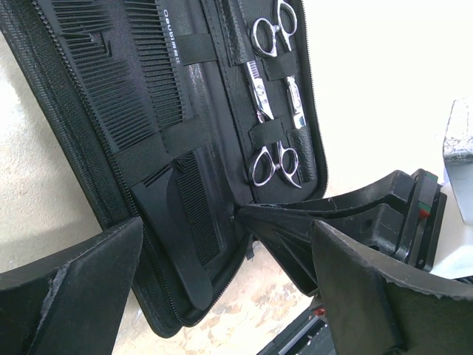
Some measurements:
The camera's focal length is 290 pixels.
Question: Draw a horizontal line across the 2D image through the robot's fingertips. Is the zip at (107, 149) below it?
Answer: No.

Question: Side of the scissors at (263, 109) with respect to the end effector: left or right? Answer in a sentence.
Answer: With respect to the fingers, the scissors at (263, 109) is located on the right.

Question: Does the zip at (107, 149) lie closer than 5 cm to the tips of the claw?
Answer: No

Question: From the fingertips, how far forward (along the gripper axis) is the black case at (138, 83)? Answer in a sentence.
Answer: Along the gripper's pointing direction, the black case at (138, 83) lies ahead of the fingertips by 6.3 cm.

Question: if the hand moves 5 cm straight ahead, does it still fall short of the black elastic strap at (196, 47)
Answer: Yes

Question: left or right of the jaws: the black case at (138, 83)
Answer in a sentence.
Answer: To reach the black case at (138, 83), the hand has to go left.

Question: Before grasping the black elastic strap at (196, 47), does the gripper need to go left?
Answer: Yes

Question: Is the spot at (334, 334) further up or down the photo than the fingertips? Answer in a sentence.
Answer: In the photo, the spot at (334, 334) appears further down.

